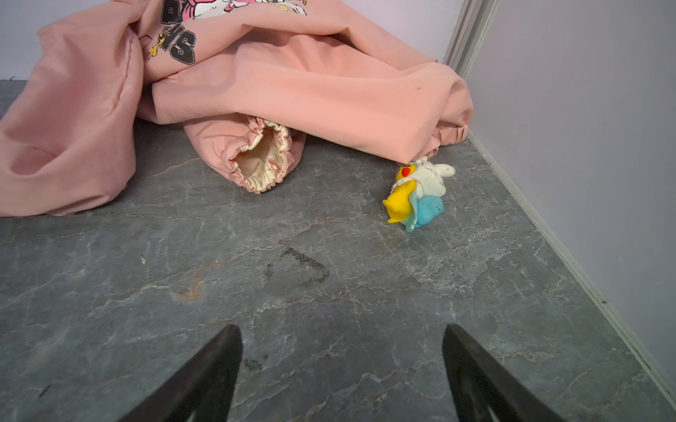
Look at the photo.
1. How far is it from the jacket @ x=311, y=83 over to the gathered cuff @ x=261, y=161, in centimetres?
about 7.9 centimetres
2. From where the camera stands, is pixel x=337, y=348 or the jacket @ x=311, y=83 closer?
pixel x=337, y=348
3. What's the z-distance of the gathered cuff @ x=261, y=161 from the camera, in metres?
about 0.221 metres
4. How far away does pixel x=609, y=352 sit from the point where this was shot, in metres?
about 0.166 metres
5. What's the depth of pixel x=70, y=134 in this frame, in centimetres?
about 19.3 centimetres
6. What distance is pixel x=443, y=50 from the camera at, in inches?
about 16.1 inches
